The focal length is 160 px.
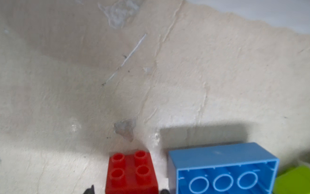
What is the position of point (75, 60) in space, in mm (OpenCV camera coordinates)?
(-50, -21, 93)

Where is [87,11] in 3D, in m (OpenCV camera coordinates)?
(-0.039, -0.046, 0.089)

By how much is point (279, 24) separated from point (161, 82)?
0.249ft

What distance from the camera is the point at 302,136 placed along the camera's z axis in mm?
139

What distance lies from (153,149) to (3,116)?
0.358ft

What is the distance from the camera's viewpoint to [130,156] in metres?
0.114

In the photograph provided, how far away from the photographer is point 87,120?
0.103 meters

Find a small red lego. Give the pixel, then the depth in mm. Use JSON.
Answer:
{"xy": [131, 192], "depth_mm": 85}

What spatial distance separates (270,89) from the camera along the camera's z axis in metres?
0.123

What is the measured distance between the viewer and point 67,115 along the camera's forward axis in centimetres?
10.0

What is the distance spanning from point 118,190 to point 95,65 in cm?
7.2

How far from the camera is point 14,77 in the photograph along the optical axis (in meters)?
0.088

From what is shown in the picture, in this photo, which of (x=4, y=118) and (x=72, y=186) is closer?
(x=4, y=118)

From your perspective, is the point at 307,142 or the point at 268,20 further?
the point at 307,142

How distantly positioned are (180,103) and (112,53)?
0.056 m

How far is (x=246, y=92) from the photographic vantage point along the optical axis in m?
0.121

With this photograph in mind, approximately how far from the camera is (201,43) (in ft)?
0.349

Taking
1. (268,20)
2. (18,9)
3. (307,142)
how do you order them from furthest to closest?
1. (307,142)
2. (268,20)
3. (18,9)
